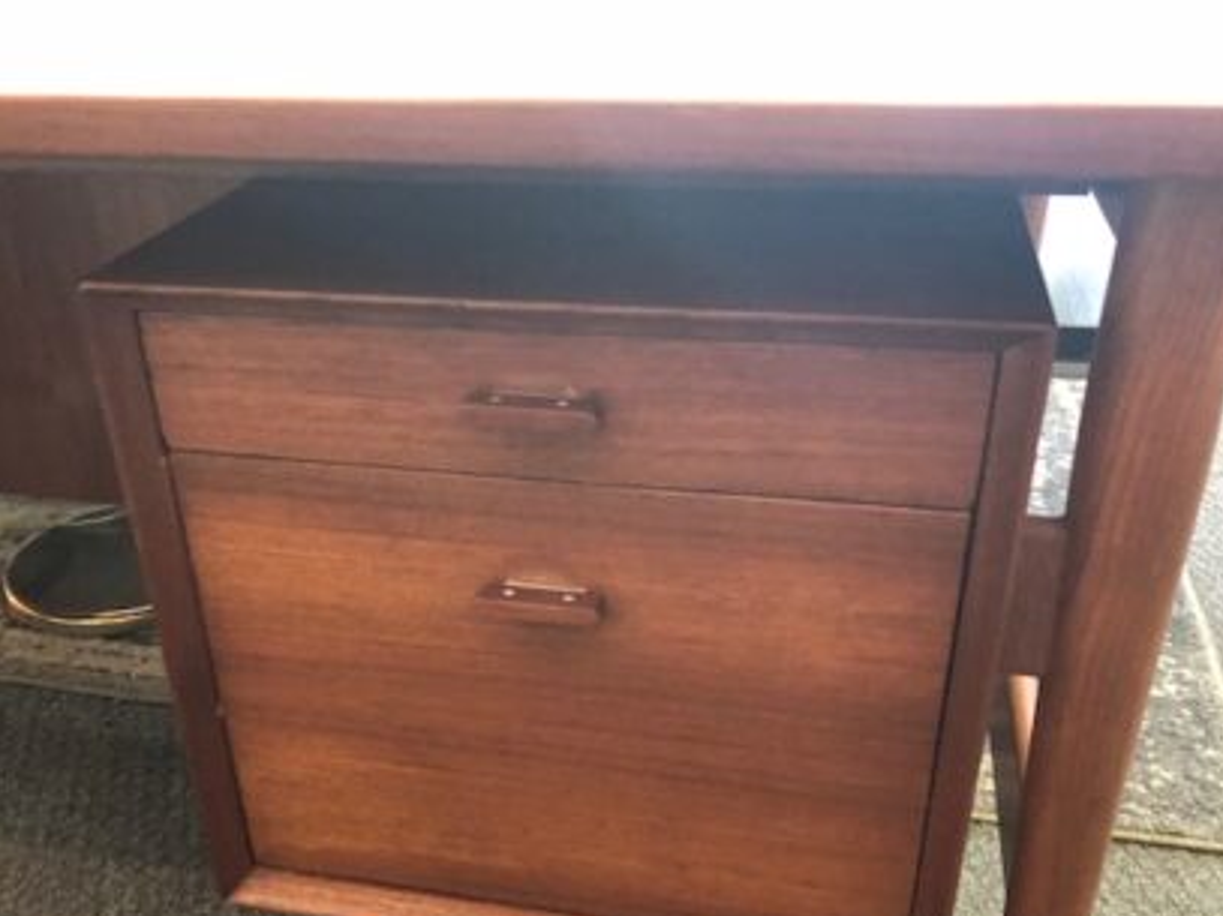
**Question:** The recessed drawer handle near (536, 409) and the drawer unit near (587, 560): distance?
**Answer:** About 90 mm

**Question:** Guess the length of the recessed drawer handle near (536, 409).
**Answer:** About 68 mm

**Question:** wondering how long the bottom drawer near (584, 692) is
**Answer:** About 394 mm

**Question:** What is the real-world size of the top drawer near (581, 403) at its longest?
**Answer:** About 409 mm

